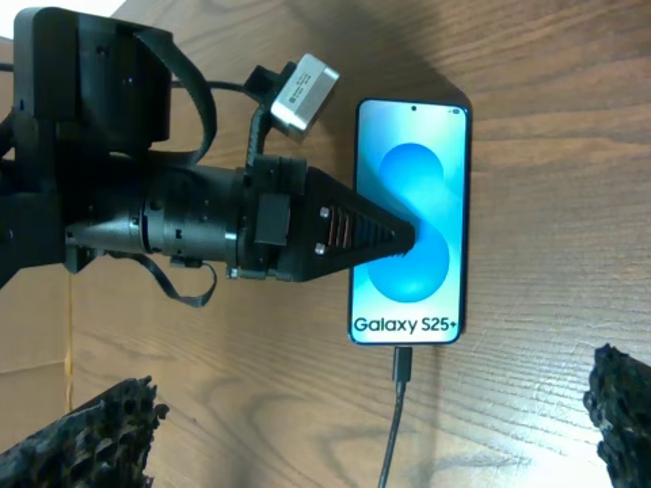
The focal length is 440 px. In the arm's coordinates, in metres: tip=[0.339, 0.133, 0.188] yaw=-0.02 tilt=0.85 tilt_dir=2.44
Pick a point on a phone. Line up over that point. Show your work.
Phone: pixel (406, 307)
Where the gripper would land: (590, 324)
Error right in the picture ≈ -0.100 m
Error up in the picture ≈ 0.007 m
Picture right, in the arm's axes = (cos(yaw), sin(yaw)) = (cos(-0.02), sin(-0.02)) = (1.000, -0.020)
Picture up, in the arm's axes = (-sin(yaw), cos(yaw)) = (0.020, 1.000)
Move = error right · picture right + error up · picture up = -0.100 · (1.000, -0.020) + 0.007 · (0.020, 1.000) = (-0.100, 0.009) m
Target = tip + move = (0.339, 0.133) + (-0.100, 0.009) = (0.239, 0.142) m
Length of the move = √((-0.100)² + 0.009²) = 0.100 m
Lined up before the move (within 0.02 m)? 0.100 ≥ 0.02, so no
